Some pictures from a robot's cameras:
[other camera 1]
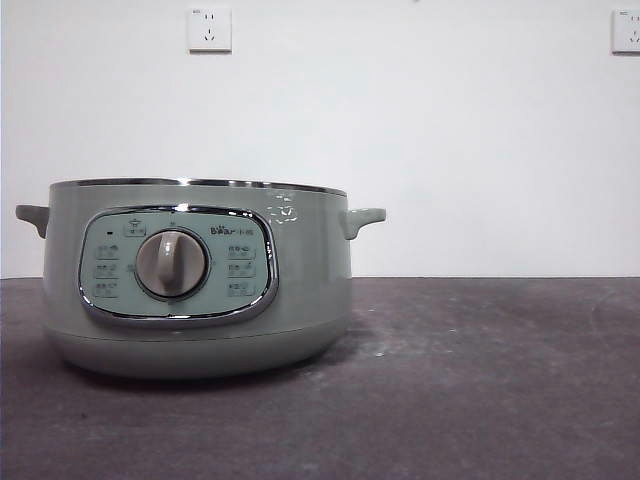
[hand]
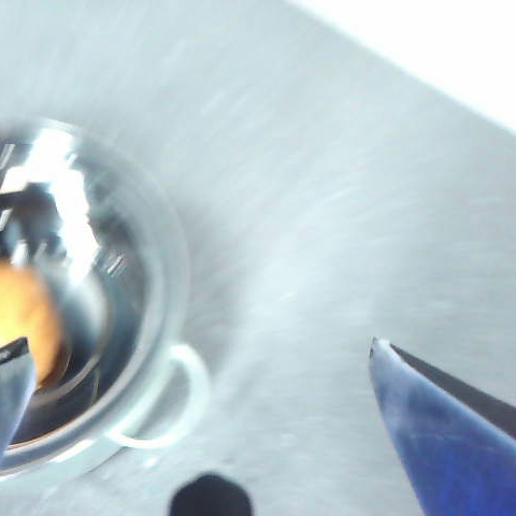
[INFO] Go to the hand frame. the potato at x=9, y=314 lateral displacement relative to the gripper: Left by 13.0 centimetres.
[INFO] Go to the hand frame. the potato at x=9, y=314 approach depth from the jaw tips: 17.7 centimetres.
